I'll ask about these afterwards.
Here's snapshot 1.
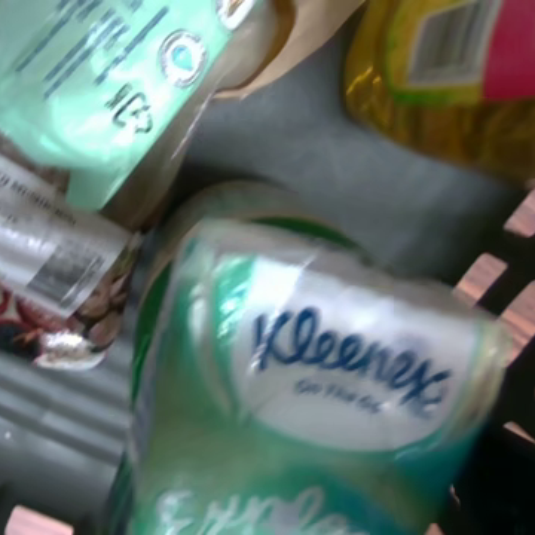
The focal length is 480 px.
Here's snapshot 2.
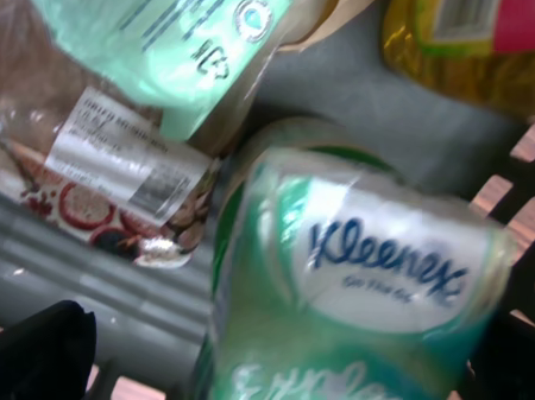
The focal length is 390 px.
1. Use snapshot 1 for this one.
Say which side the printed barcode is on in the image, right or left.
left
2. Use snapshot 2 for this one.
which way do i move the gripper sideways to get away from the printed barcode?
right
